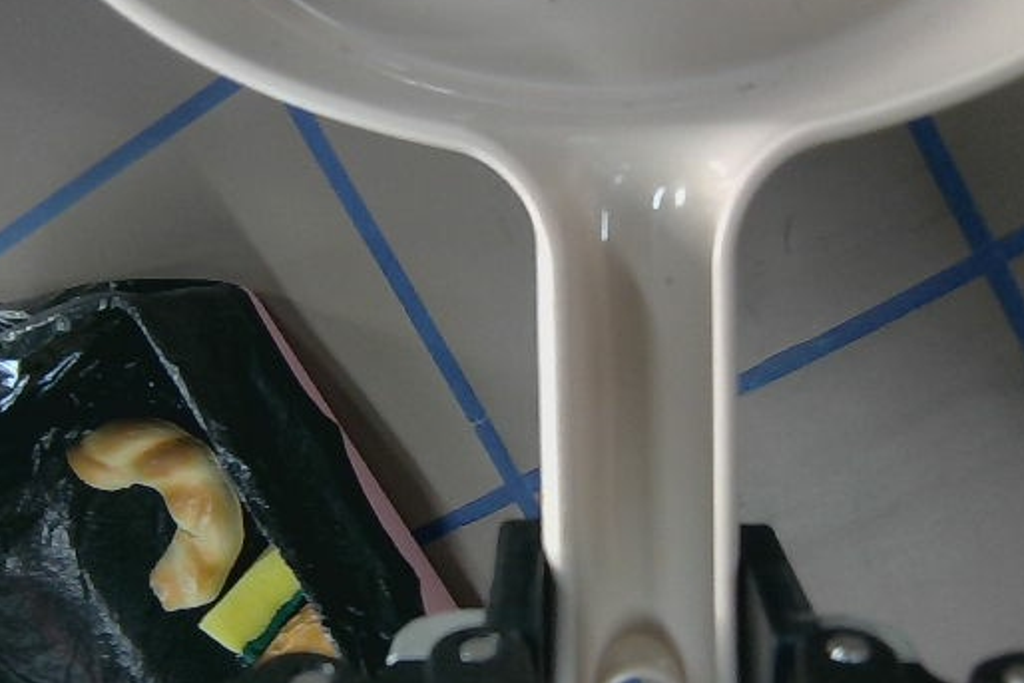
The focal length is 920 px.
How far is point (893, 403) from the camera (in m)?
0.406
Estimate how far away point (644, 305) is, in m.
0.153
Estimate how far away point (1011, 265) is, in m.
0.388
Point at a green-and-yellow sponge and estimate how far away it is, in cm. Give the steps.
Position in the image: (254, 606)
Opposite edges: (236, 586), (281, 628)
Apparent size = sqrt((281 - 236)**2 + (628 - 586)**2) = 62 px
Actual size ~ 3.0 cm
Distance from the camera = focal length * actual size / apparent size = 920 * 3.0 / 62 = 44.5 cm
